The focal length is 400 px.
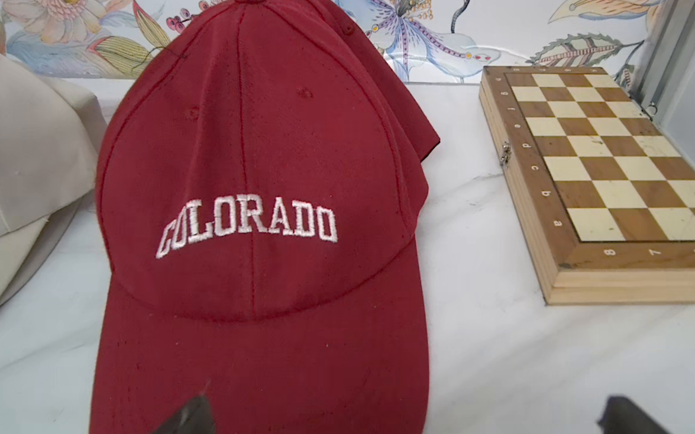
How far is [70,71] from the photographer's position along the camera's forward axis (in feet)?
1.700

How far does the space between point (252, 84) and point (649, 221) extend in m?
0.233

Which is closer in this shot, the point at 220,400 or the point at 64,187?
the point at 220,400

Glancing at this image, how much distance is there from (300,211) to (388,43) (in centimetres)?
33.0

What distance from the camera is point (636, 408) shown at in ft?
0.257

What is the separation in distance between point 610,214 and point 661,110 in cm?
28.9

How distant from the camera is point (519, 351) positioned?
202mm

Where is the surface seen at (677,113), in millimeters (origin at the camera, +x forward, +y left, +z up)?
(386, -366, 106)

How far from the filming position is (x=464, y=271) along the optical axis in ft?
0.792

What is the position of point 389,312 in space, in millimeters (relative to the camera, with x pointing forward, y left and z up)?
(204, -23, -45)

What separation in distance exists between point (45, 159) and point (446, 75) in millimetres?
373

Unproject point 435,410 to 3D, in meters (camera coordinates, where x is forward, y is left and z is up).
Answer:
(0.188, -0.043, -0.085)

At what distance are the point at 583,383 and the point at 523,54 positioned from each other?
1.198 ft

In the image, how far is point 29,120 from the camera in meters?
0.269

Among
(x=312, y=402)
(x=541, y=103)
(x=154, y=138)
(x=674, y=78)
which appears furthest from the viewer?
(x=674, y=78)

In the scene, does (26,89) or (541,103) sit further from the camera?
(541,103)

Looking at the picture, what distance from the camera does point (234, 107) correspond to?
0.626 feet

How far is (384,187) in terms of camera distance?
20.7 centimetres

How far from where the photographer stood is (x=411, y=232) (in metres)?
0.230

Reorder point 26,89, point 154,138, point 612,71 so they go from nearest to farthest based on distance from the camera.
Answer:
point 154,138
point 26,89
point 612,71

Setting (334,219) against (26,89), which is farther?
(26,89)

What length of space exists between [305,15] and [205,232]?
119 millimetres

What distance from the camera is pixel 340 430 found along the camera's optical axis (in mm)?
172
